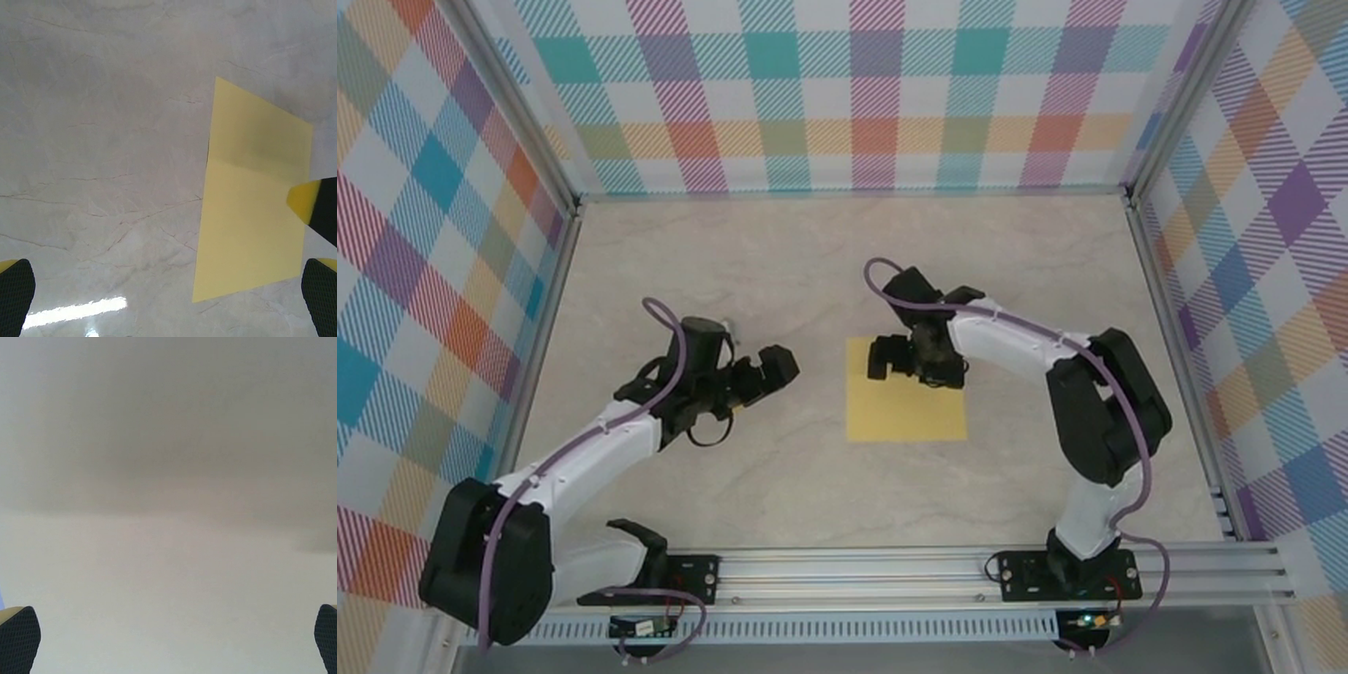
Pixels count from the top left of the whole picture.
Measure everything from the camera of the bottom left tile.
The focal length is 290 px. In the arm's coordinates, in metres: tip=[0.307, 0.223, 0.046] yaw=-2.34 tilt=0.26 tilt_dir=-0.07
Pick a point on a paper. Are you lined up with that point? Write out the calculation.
Paper: at (182, 555)
Where the gripper would land: (189, 569)
Gap right in the picture ~ -0.003 m
Gap up in the picture ~ 0.006 m
Picture right, in the arm's axes = (cos(yaw), sin(yaw)) = (cos(-2.34), sin(-2.34)) = (-0.696, -0.718)
Picture up, in the arm's axes = (-sin(yaw), cos(yaw)) = (0.718, -0.696)
Move = gap right * picture right + gap up * picture up = -0.003 * (-0.696, -0.718) + 0.006 * (0.718, -0.696) = (0.006, -0.002) m
Target = tip + move = (0.307, 0.223) + (0.006, -0.002) = (0.313, 0.221) m
Length of the move = sqrt(0.006**2 + (-0.002)**2) = 0.006 m
Lined up (within 0.02 m)? 0.006 < 0.02, so yes
